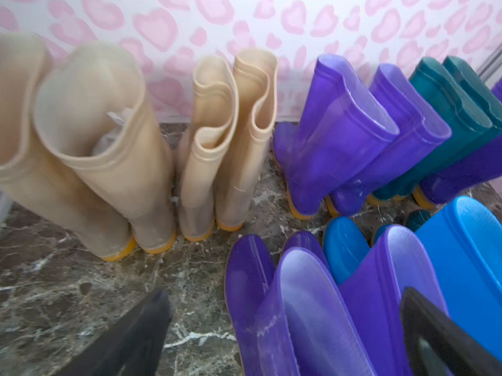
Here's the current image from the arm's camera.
Q1. how much left or right till im lined up with the purple boot near (345, 128)
Round it. Don't use digits.
A1. right: eight centimetres

Q2. What's the camera depth reading for the purple boot near (345, 128)? Round it. Don't use digits.
A2. thirty-one centimetres

